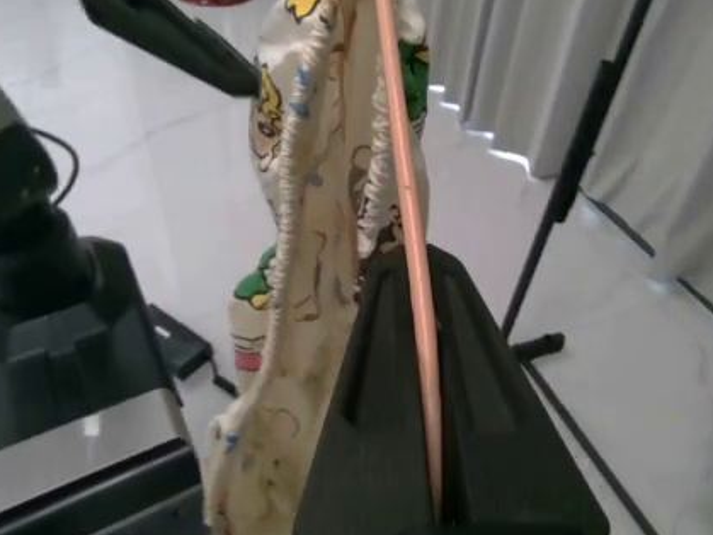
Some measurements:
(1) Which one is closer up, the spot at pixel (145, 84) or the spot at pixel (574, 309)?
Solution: The spot at pixel (574, 309) is nearer the lens.
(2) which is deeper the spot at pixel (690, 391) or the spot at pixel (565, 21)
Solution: The spot at pixel (565, 21).
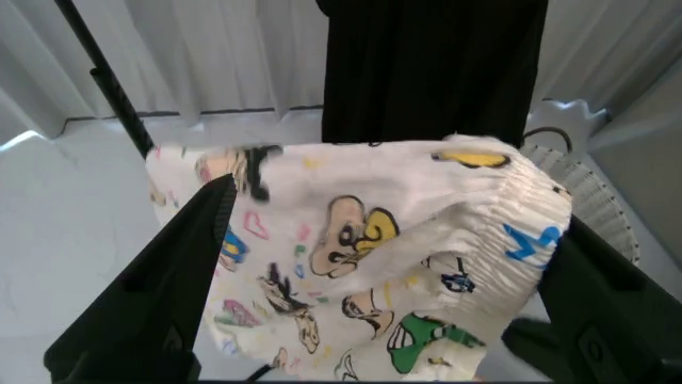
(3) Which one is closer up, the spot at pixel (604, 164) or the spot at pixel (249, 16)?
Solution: The spot at pixel (249, 16) is nearer the lens.
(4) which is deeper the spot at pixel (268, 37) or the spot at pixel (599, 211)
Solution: The spot at pixel (268, 37).
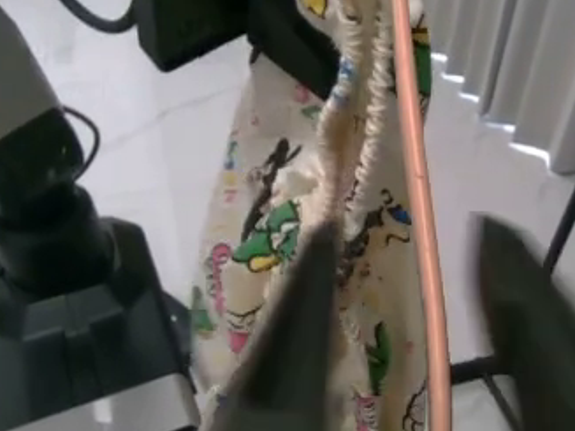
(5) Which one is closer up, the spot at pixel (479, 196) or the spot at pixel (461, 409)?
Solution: The spot at pixel (461, 409) is nearer the lens.
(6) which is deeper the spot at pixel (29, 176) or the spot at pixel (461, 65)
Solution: The spot at pixel (461, 65).
